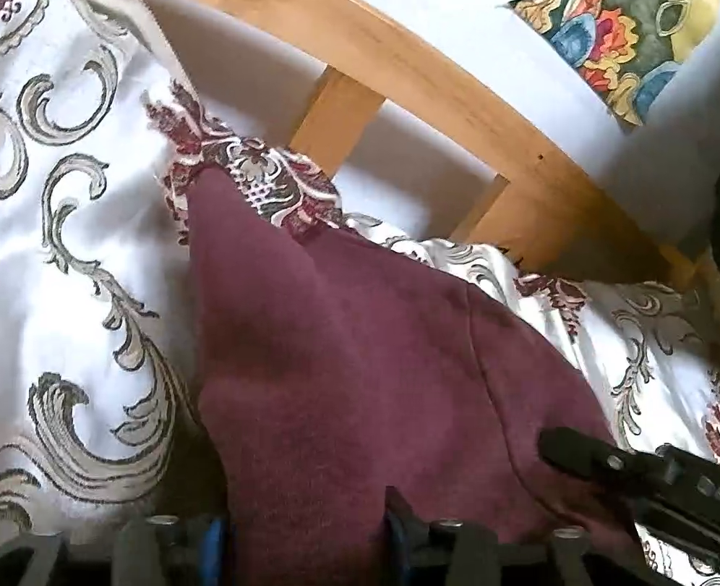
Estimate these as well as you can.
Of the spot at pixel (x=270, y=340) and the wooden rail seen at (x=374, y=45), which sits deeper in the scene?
the wooden rail seen at (x=374, y=45)
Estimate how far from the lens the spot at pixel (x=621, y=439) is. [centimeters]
39.1 centimeters
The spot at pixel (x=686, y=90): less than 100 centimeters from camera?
yes
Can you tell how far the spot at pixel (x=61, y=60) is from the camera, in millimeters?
241 millimeters
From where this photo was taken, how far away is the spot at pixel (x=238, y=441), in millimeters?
141 millimeters
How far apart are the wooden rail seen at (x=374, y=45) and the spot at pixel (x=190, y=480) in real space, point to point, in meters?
0.319 meters
